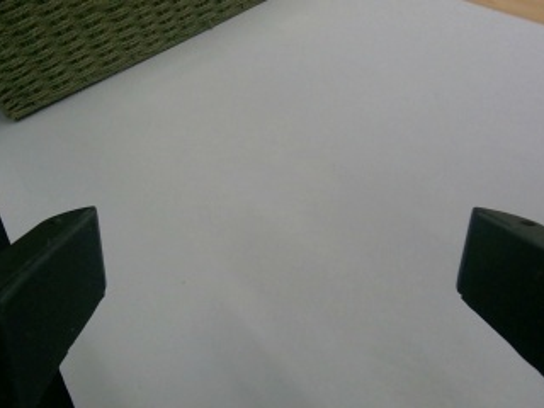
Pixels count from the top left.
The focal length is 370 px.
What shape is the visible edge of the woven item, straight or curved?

Mostly straight.

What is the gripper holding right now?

Nothing.

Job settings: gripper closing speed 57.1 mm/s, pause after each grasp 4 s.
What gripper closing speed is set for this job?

57.1 mm/s

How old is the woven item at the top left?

The photo can't show how old it is.

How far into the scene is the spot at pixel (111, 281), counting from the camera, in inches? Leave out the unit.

9.6

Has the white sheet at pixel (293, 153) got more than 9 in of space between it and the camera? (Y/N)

Y.

